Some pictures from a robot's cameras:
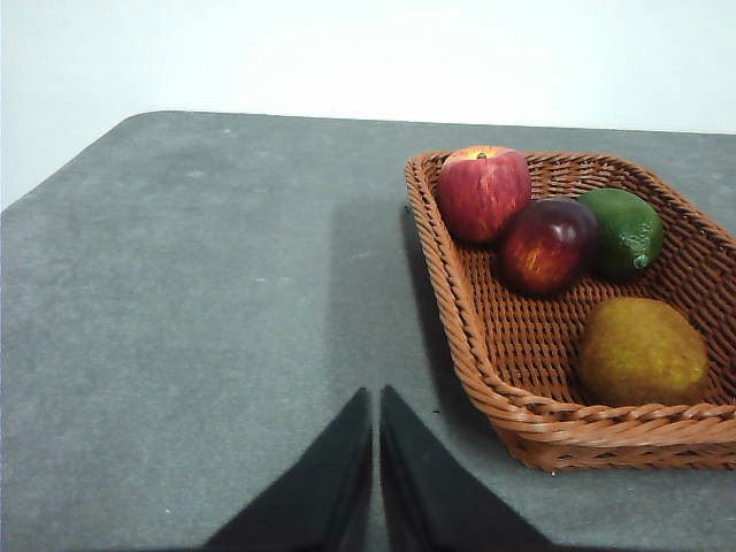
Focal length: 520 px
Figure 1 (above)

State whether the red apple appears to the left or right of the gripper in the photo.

right

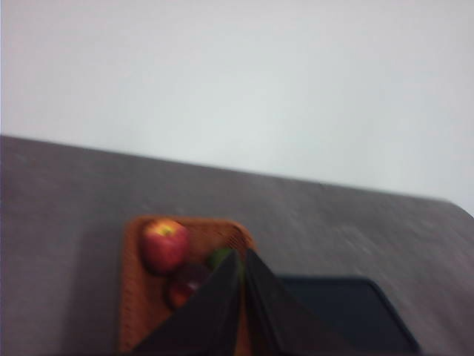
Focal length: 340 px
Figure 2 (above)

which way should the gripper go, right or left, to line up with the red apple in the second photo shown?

left

